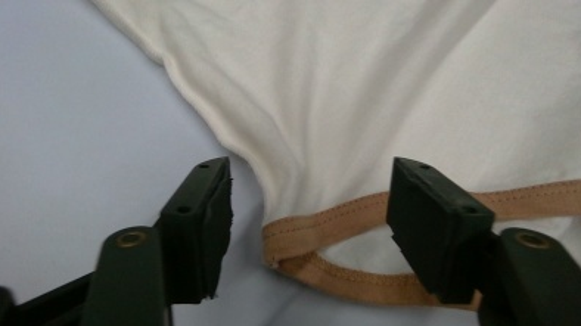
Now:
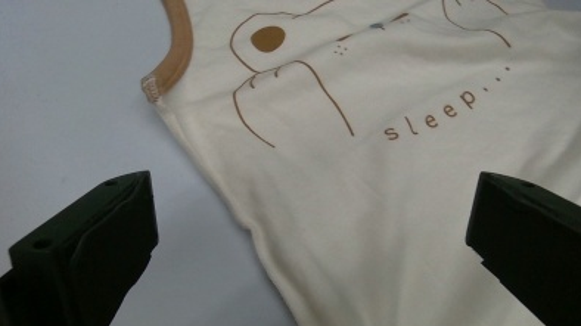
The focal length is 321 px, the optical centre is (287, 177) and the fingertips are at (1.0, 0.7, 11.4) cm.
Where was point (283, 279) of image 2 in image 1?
[198, 97]
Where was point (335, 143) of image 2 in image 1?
out of view
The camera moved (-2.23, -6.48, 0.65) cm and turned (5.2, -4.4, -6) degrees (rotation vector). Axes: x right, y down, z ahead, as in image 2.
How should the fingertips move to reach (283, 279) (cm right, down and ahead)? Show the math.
In image 1: (198, 97)
Lens distortion: small
Without the rotation = (198, 97) rotated by (-5.2, 4.4, 6) degrees = (232, 121)
Disparity in y = 121 - 279 = -158 px
Pixels from centre = 121 - 177 = -56 px
Depth = (focal length × move down - pixels from centre × move ahead) / disparity = (321 × (-6.48) - (-56) × 0.65) / (-158) = (-2080.08 - (-36.4)) / (-158) = -2043.68 / (-158) = 12.9 cm
Right of the camera = (x - centre x) × depth / focal length = (283 - 287) × 12.9 / 321 = -0.2 cm
Down from the camera = (y - centre y) × depth / focal length = (279 - 177) × 12.9 / 321 = 4.1 cm
From the fingertips = (right, down, depth) - fingertips = (-0.2, 4.1, 12.9) - (1.0, 0.7, 11.4) = (-1.2, 3.4, 1.5) cm
Between the fingers? no
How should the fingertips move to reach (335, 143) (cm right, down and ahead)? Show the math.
In image 1: out of view, so can't triangulate
Depth ≈ 16.9 cm
Right of the camera = (x - centre x) × depth / focal length = (335 - 287) × 16.9 / 321 = 2.5 cm
Down from the camera = (y - centre y) × depth / focal length = (143 - 177) × 16.9 / 321 = -1.8 cm
From the fingertips = (right, down, depth) - fingertips = (2.5, -1.8, 16.9) - (1.0, 0.7, 11.4) = (1.5, -2.5, 5.5) cm
Between the fingers? no
